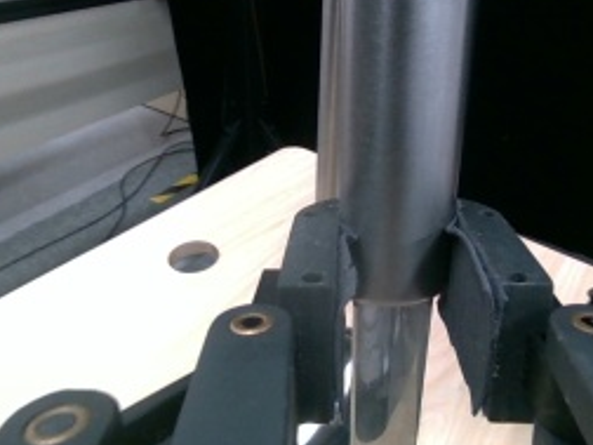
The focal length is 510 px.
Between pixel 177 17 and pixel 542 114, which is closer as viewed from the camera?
pixel 542 114

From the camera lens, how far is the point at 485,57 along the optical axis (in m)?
1.223

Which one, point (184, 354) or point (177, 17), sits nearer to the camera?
point (184, 354)

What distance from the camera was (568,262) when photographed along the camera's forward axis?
0.517m

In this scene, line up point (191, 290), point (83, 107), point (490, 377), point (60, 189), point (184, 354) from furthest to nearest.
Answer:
point (60, 189) → point (83, 107) → point (191, 290) → point (184, 354) → point (490, 377)

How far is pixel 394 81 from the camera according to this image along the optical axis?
0.083 metres

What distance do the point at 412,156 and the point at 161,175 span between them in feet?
6.569

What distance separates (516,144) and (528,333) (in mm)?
1349

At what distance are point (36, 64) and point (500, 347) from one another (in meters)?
1.721

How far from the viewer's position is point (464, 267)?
0.087 meters

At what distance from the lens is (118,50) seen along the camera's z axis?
1.728 metres

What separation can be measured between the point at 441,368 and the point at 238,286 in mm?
199

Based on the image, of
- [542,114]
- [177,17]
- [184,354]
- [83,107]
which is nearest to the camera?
[184,354]

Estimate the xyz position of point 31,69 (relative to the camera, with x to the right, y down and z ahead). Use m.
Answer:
(-0.754, -0.440, 1.528)

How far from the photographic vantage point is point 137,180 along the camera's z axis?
6.482 feet

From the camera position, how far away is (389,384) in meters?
0.099

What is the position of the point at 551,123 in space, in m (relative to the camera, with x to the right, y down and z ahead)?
(0.634, -0.245, 1.203)

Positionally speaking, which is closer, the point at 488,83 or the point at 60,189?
the point at 488,83

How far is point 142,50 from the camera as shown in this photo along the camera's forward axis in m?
1.798

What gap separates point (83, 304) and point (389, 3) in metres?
0.454

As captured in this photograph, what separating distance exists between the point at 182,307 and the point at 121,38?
4.898 ft

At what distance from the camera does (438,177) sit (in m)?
0.090

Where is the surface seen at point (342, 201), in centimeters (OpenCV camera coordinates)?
(0.9, -0.4, 9.6)
